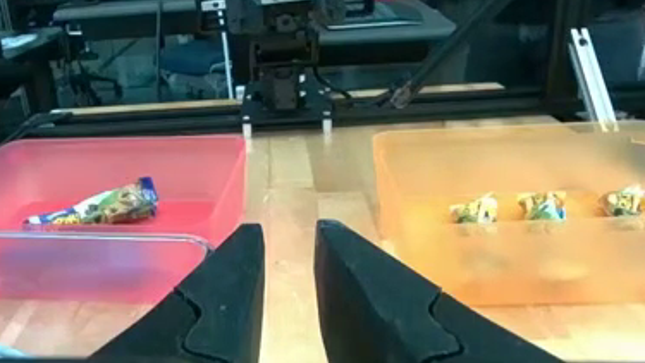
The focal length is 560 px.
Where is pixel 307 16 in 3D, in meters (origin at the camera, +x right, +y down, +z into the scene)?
(-0.018, -0.174, 0.583)

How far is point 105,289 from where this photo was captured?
39.9 centimetres

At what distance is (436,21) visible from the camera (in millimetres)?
1130

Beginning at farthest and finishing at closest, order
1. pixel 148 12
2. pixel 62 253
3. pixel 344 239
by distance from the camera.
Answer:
pixel 148 12, pixel 62 253, pixel 344 239

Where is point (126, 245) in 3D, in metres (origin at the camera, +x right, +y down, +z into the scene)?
(-0.138, 0.045, 0.379)

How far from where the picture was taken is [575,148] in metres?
0.549

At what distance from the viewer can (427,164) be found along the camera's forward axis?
53.9cm

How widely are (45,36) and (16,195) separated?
123.7 centimetres

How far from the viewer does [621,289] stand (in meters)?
0.406

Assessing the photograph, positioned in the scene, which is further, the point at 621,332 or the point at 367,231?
the point at 367,231

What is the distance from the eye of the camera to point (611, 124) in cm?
54.6

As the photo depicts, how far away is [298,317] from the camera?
39.5cm

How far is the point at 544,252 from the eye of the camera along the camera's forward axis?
1.266ft

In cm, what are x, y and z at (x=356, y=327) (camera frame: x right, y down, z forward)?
(0.4, 2.0, 8.1)

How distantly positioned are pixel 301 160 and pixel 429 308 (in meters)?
0.586

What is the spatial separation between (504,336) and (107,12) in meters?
0.985

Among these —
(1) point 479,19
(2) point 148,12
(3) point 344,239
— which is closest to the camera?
(3) point 344,239

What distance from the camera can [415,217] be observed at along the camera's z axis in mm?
531

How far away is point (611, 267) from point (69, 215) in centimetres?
42.4

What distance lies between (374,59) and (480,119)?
35.1 centimetres

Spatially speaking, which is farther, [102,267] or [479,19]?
[479,19]

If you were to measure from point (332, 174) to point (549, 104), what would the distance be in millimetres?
347

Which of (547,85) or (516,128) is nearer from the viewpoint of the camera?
(516,128)
